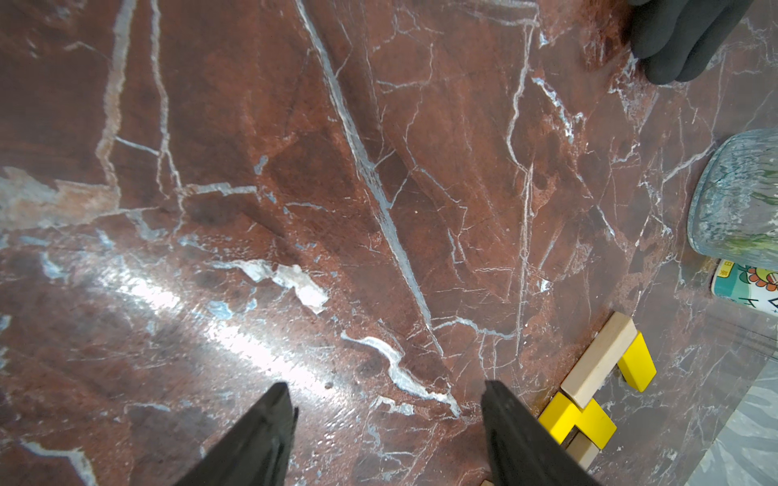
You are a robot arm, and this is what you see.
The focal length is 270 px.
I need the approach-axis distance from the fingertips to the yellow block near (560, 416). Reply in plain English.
The approach-axis offset between the TCP and the yellow block near (560, 416) is 9.3 cm.
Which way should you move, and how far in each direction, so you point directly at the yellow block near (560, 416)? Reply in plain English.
Centering the claw on the yellow block near (560, 416) means moving it 15.9 cm right and 15.9 cm down.
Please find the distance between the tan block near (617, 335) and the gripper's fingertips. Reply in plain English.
Measured from the fingertips, the tan block near (617, 335) is 27.0 cm away.
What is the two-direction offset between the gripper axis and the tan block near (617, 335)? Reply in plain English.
The alignment correction needed for the tan block near (617, 335) in the gripper's frame is 21.6 cm right and 10.0 cm down.
